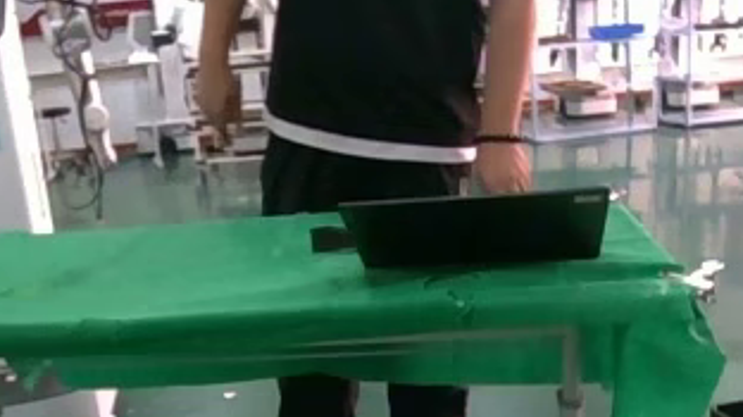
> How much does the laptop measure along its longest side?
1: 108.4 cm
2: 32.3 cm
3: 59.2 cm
2
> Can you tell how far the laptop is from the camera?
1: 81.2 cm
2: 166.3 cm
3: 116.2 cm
3
